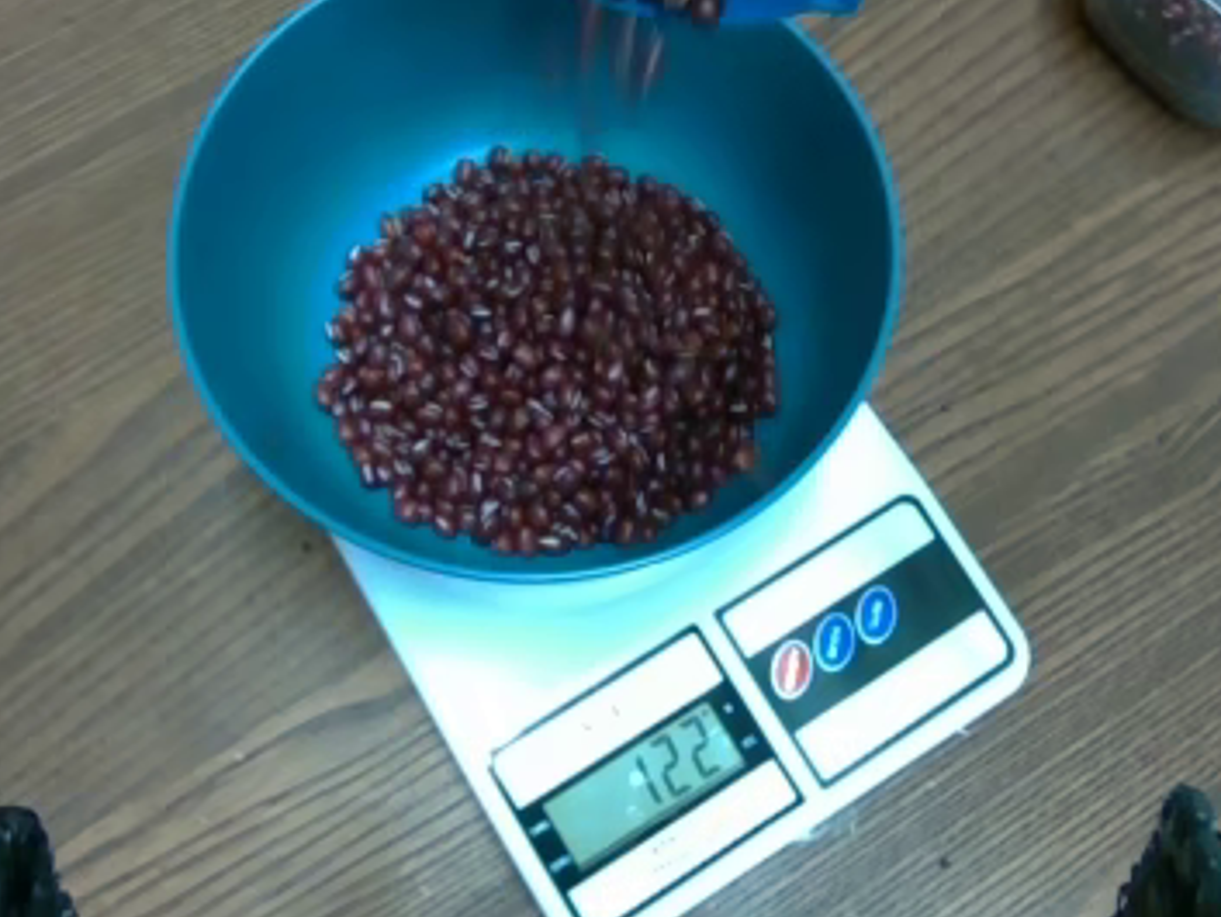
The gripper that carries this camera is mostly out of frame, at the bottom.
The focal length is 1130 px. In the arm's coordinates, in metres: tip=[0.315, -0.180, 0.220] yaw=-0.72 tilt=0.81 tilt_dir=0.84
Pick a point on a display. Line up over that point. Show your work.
Display: pixel (683, 763)
Where the gripper would land: (597, 885)
Offset right in the picture ≈ 0.023 m
Offset up in the picture ≈ 0.032 m
Picture right, in the arm's axes = (cos(yaw), sin(yaw)) = (cos(-0.72), sin(-0.72)) = (0.752, -0.659)
Picture up, in the arm's axes = (-sin(yaw), cos(yaw)) = (0.659, 0.752)
Move = offset right × picture right + offset up × picture up = 0.023 × (0.752, -0.659) + 0.032 × (0.659, 0.752) = (0.038, 0.009) m
Goal = tip + move = (0.315, -0.180) + (0.038, 0.009) = (0.353, -0.171) m
Distance to move = √(0.038² + 0.009²) = 0.039 m
Already lined up (within 0.02 m)? 0.039 ≥ 0.02, so no
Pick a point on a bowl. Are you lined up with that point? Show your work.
Bowl: pixel (427, 70)
Where the gripper would land: (597, 885)
Offset right in the picture ≈ -0.050 m
Offset up in the picture ≈ 0.210 m
Picture right, in the arm's axes = (cos(yaw), sin(yaw)) = (cos(-0.72), sin(-0.72)) = (0.752, -0.659)
Picture up, in the arm's axes = (-sin(yaw), cos(yaw)) = (0.659, 0.752)
Move = offset right × picture right + offset up × picture up = -0.050 × (0.752, -0.659) + 0.210 × (0.659, 0.752) = (0.101, 0.191) m
Goal = tip + move = (0.315, -0.180) + (0.101, 0.191) = (0.416, 0.011) m
Distance to move = √(0.101² + 0.191²) = 0.216 m
Lined up (within 0.02 m)? 0.216 ≥ 0.02, so no
